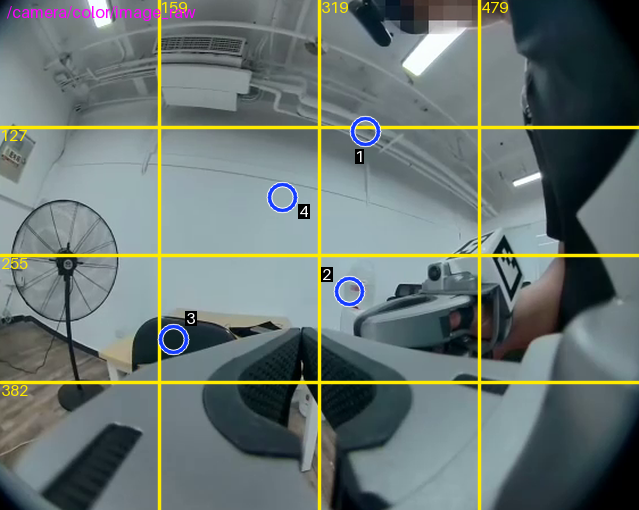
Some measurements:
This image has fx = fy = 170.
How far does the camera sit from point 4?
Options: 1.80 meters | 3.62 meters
1.80 meters
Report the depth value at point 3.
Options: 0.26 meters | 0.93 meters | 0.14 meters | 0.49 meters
0.49 meters
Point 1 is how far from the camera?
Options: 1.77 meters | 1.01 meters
1.77 meters
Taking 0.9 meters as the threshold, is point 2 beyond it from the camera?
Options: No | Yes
Yes
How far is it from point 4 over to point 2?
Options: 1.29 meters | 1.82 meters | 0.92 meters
1.29 meters
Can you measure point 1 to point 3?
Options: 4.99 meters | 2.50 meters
2.50 meters
